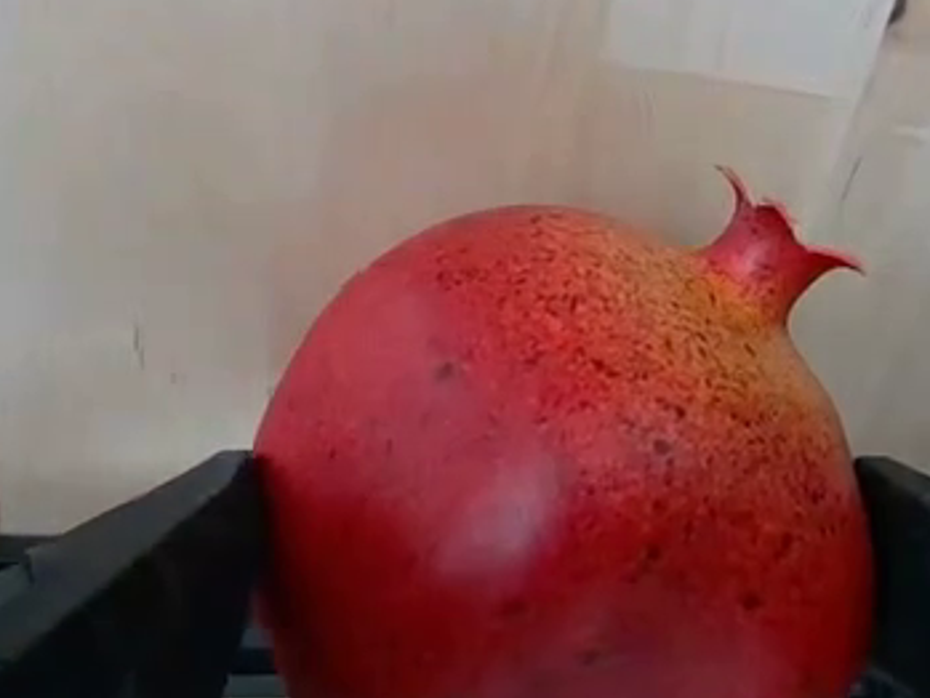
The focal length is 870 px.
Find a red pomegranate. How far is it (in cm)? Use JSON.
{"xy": [568, 526], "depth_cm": 7.8}
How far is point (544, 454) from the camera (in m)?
0.079
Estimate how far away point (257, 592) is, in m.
0.102
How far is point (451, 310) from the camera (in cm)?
8.6
